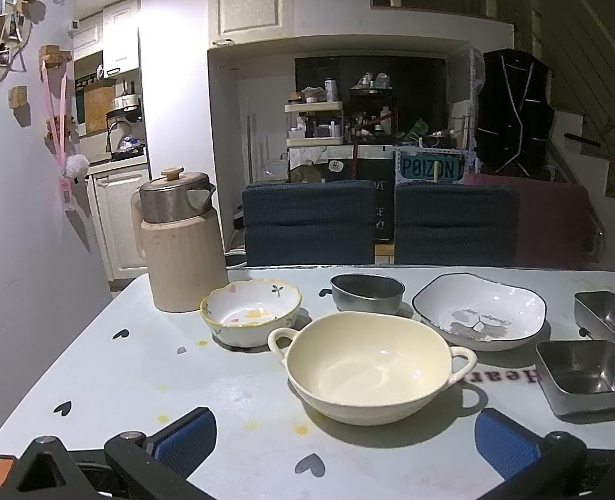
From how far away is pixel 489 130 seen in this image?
1889 mm

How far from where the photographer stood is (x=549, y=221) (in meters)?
1.848

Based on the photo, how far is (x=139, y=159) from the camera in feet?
7.436

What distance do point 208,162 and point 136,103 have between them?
2.267ft

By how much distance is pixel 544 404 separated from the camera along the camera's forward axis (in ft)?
1.183

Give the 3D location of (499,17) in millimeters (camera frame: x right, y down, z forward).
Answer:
(997, -1358, 1714)

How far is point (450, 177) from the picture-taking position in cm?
207.2

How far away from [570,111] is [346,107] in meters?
1.308

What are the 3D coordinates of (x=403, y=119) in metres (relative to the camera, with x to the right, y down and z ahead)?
(0.566, -0.824, 2.293)

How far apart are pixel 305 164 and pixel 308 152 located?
7.4 centimetres

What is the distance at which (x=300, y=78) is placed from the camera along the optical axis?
2352 mm

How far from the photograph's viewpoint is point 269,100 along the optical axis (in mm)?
2492

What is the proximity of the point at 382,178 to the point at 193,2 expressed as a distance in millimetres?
1531

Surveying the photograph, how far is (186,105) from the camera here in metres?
2.095

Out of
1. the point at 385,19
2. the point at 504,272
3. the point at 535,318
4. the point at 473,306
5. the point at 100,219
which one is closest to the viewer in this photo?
the point at 535,318

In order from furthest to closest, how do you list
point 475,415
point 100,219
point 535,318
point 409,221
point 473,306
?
point 100,219 → point 409,221 → point 473,306 → point 535,318 → point 475,415

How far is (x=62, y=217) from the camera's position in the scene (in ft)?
3.442

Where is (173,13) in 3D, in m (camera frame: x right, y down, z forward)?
(-0.800, -1.410, 1.895)

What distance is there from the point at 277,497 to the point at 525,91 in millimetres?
2198

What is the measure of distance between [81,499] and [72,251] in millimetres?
1263

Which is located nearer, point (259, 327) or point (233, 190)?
point (259, 327)

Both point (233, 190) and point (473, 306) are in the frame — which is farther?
point (233, 190)

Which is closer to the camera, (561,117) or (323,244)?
(323,244)
